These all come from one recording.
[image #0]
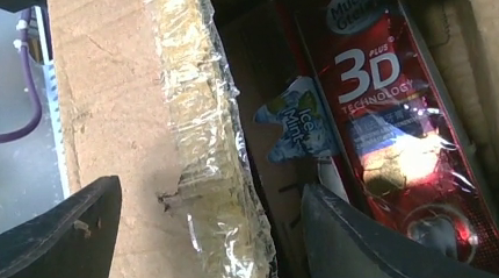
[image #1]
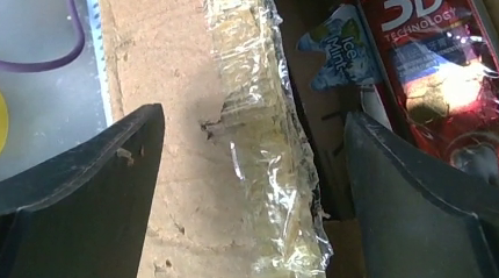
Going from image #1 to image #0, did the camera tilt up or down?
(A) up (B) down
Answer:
A
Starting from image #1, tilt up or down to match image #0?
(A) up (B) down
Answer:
A
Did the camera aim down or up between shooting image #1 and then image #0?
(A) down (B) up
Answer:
B
